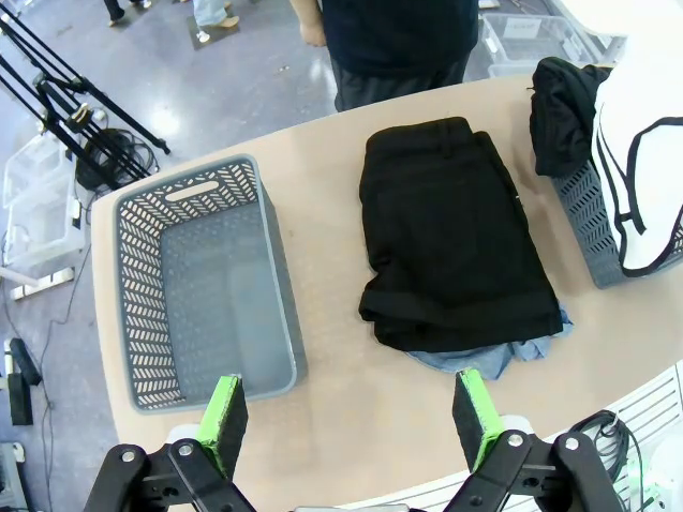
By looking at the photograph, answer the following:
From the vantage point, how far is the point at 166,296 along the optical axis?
56.8 cm

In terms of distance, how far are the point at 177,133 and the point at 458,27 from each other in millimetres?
1471

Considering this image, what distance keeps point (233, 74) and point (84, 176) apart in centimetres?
92.1

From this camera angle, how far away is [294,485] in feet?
1.58

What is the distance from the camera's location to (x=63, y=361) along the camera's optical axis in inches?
55.50

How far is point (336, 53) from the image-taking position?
776 millimetres

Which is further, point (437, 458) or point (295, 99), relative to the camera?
point (295, 99)

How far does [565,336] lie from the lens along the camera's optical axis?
0.50 m

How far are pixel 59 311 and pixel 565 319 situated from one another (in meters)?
1.94

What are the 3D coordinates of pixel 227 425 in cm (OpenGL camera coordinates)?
(-3.5, -5.2, -10.8)

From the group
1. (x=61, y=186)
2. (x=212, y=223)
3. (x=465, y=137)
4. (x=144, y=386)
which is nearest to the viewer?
(x=144, y=386)

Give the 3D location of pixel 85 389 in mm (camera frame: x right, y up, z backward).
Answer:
(-1123, -585, -1367)

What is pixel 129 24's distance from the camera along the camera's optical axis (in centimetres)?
203.7

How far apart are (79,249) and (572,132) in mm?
1935

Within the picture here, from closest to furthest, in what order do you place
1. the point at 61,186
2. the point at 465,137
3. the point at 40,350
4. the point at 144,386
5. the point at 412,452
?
the point at 144,386 → the point at 412,452 → the point at 465,137 → the point at 40,350 → the point at 61,186

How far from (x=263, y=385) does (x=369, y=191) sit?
0.31m

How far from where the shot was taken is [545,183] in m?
0.56

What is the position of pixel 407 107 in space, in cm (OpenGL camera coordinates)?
(11.3, 25.3, -62.1)

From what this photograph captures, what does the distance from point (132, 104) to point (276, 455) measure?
6.628 ft

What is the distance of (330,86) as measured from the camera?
1677 millimetres

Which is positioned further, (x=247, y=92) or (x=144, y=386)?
(x=247, y=92)

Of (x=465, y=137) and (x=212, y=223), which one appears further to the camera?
(x=212, y=223)

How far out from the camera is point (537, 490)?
0.08m
